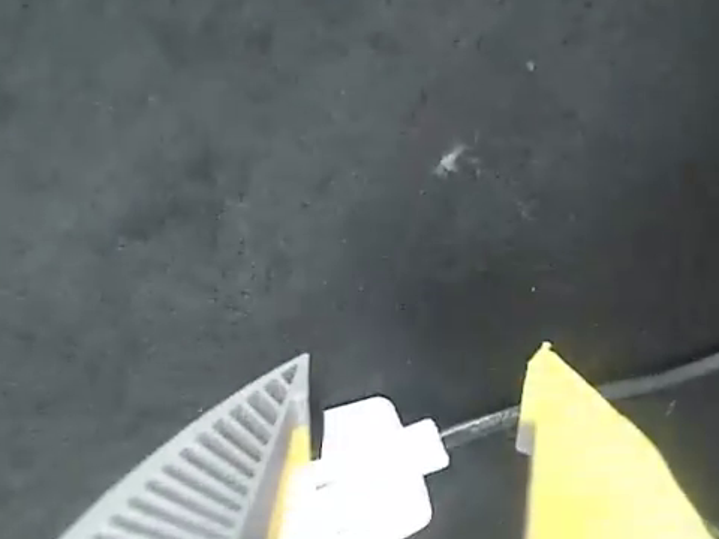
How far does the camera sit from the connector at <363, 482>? 152 mm
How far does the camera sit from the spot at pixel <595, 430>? 106 mm
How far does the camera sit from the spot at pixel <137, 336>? 157 mm
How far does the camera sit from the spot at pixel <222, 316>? 156 mm
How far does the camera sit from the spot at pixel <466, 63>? 143 mm
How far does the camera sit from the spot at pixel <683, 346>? 161 mm
